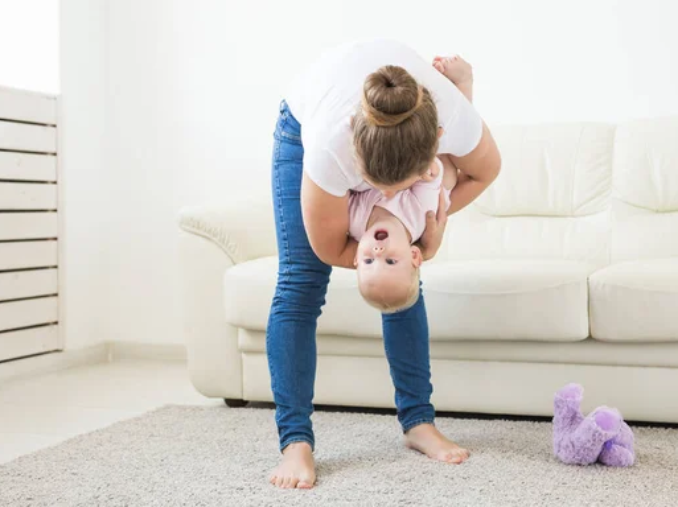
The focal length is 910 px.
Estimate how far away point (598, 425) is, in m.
1.874
